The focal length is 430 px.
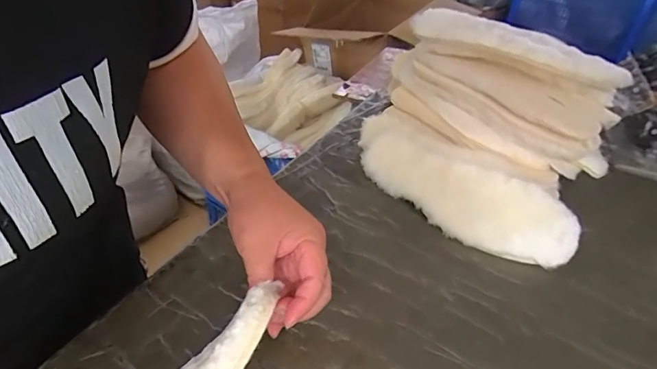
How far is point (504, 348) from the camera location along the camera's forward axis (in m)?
0.410

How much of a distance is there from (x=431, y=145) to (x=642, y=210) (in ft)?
0.983

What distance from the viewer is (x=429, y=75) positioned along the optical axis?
640 millimetres

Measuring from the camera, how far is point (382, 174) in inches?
23.19

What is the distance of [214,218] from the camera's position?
4.482 ft

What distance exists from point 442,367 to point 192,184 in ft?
4.752

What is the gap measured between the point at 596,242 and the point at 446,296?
24.2 centimetres

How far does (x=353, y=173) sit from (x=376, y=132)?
0.079m

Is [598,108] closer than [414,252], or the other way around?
[414,252]

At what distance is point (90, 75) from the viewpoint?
234 millimetres

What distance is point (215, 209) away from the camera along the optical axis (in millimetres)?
1337

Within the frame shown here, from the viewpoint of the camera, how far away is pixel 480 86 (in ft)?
1.921

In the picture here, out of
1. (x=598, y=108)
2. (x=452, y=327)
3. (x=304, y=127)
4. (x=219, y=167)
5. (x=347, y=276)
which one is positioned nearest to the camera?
(x=219, y=167)

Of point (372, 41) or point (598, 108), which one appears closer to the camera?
point (598, 108)

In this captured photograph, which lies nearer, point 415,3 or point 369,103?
point 369,103

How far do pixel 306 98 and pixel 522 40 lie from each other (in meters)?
0.638

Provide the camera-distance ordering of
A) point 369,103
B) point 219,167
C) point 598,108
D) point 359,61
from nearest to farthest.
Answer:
1. point 219,167
2. point 598,108
3. point 369,103
4. point 359,61

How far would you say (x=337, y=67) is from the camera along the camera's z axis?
1.382 metres

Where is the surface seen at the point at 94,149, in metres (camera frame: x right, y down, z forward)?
(-0.135, -0.020, 0.247)

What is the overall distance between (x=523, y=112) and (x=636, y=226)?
21.6 cm

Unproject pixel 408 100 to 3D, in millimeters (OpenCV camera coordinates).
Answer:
(126, -133, 676)

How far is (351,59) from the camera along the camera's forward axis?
4.338 ft

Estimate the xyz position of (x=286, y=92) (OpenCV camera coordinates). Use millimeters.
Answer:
(-114, -248, 1150)
